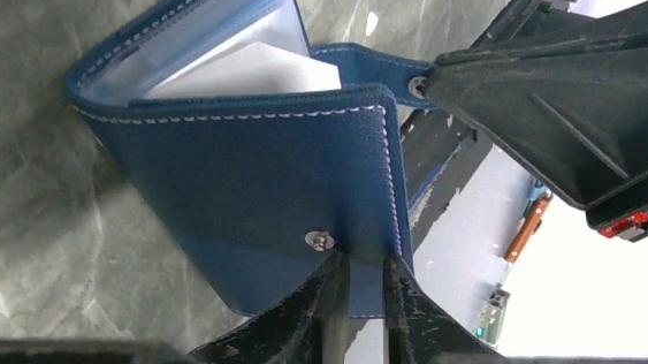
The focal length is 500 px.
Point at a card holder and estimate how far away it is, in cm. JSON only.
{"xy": [260, 169], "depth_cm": 11.9}
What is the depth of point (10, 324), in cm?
13.0
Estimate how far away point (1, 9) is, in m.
0.10
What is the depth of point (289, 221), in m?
0.13
